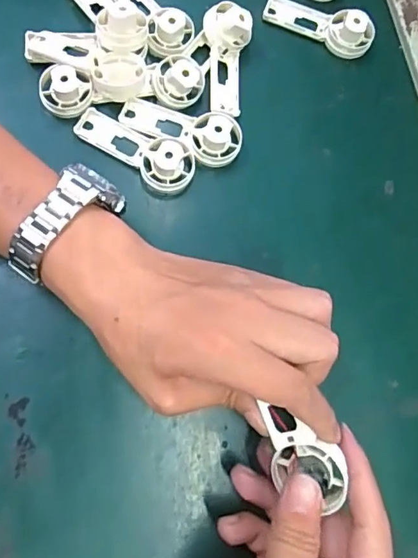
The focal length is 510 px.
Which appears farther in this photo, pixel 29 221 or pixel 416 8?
pixel 416 8

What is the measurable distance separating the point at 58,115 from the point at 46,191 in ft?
0.317

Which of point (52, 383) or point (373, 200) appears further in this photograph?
point (373, 200)

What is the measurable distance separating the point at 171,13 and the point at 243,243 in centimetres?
18.8

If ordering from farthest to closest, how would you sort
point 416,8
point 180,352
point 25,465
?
point 416,8, point 25,465, point 180,352

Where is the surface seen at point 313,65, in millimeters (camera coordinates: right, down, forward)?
(88, -179, 406)

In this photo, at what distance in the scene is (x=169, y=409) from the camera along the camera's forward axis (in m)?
0.294

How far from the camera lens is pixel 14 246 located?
29.2 centimetres

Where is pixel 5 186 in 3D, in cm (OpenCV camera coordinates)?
(-12.0, -5.5, 29.3)

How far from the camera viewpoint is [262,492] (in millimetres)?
319

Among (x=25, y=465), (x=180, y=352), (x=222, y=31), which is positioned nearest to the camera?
(x=180, y=352)

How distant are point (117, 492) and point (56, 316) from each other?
0.372 ft

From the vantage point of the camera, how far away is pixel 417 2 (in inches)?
17.17

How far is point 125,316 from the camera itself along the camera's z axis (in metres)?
0.287

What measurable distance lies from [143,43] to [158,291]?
0.199 metres

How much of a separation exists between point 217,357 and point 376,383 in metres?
0.155

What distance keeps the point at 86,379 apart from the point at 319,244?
0.620 ft

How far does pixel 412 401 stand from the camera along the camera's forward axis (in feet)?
1.214

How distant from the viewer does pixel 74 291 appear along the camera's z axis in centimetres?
29.6

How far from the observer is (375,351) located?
1.223 ft

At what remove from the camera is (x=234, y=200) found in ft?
1.267

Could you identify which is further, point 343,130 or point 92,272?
point 343,130

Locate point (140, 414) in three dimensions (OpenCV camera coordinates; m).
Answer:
(-0.045, 0.084, 0.346)
